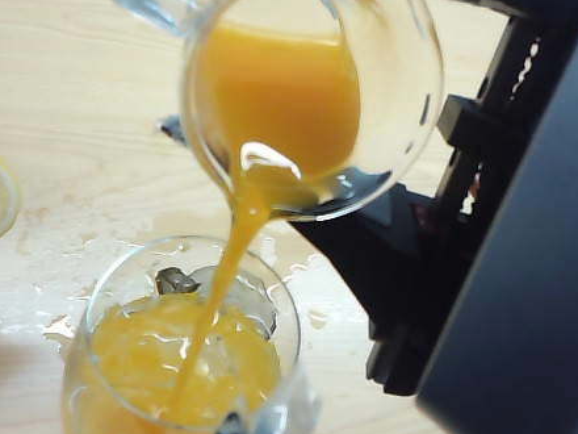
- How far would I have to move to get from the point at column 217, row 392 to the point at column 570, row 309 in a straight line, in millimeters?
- 150 millimeters
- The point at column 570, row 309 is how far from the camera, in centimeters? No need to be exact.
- 7 centimeters
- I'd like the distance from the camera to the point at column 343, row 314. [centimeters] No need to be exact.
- 44 centimeters
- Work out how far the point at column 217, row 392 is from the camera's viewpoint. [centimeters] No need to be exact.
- 20 centimeters
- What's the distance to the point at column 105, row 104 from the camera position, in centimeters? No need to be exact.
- 51 centimeters
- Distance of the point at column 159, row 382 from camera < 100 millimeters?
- nope
